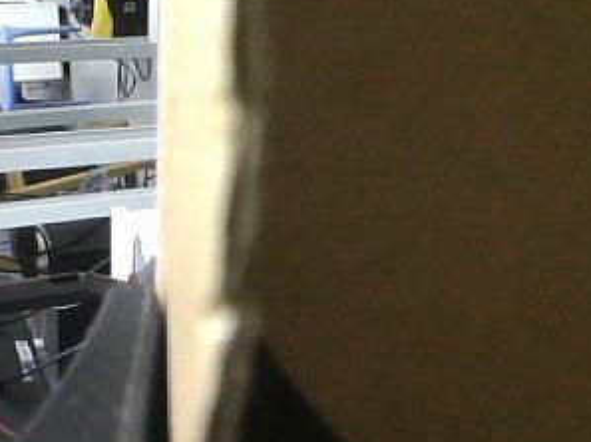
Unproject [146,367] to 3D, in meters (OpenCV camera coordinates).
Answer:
(-0.014, 0.014, 0.096)

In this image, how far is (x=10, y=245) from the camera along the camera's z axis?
8.033ft

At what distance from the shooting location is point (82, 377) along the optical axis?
93 millimetres

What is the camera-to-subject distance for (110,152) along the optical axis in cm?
201.1

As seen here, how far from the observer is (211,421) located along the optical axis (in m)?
0.088

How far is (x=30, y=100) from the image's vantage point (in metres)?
4.799

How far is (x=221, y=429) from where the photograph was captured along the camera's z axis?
0.086m

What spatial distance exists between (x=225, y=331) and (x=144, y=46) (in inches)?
123.98

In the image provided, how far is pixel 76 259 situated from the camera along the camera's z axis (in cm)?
229.8

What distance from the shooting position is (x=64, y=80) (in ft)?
15.936

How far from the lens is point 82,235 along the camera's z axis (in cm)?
229.5

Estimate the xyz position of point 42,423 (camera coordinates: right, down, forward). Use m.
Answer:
(-0.022, 0.017, 0.086)

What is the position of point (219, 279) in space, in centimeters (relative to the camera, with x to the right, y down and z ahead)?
(-0.7, 0.5, 8.9)
